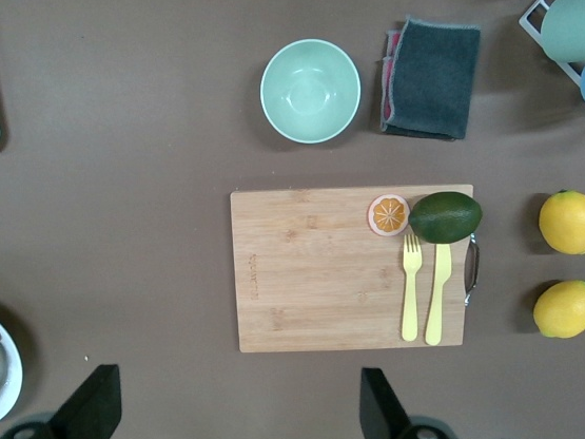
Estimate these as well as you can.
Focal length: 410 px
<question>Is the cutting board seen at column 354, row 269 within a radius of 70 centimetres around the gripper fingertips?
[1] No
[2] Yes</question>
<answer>[2]</answer>
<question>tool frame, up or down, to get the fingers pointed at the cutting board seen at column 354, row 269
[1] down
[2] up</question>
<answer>[1]</answer>
